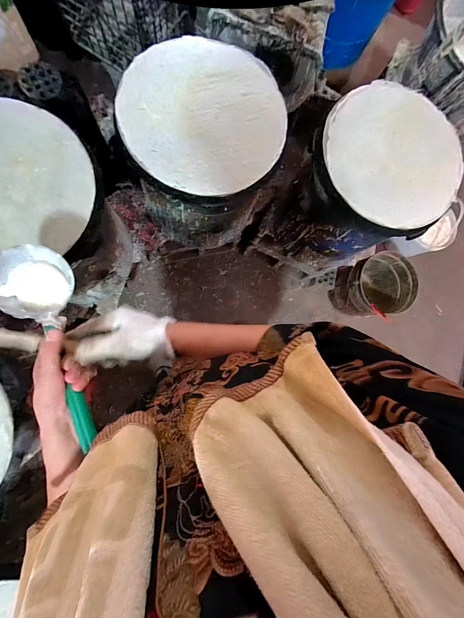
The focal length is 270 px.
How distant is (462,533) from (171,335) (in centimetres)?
30.0

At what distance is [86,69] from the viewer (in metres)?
1.684

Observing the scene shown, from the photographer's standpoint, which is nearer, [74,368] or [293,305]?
[74,368]

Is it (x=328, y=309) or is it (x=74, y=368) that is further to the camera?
(x=328, y=309)

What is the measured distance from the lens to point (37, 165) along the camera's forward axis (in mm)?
557

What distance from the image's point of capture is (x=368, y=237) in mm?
748

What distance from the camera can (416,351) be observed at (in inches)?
58.60

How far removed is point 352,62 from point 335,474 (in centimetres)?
149.2

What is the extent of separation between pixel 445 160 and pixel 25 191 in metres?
0.972

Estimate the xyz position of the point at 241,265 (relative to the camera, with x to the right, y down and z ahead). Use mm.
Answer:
(51, -235, 1457)

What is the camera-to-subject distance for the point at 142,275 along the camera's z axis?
1429 millimetres

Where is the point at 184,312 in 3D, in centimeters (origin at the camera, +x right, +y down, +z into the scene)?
(-25.7, 1.9, 147.0)

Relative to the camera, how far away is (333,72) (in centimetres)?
108.0

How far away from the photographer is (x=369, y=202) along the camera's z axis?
0.667 meters

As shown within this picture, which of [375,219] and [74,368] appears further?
[375,219]

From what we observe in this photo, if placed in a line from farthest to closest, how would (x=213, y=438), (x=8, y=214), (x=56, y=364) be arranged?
(x=8, y=214) → (x=56, y=364) → (x=213, y=438)

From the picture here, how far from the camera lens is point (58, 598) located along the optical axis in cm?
17.4

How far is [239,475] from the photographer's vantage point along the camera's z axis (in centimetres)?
16.2

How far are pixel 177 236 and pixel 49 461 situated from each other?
0.755 meters

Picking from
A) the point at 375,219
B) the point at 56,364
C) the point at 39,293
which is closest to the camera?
the point at 56,364

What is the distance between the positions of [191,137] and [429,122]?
604 mm

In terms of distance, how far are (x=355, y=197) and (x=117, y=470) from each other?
711mm

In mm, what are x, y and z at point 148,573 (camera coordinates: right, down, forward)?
(-50, 157, 161)
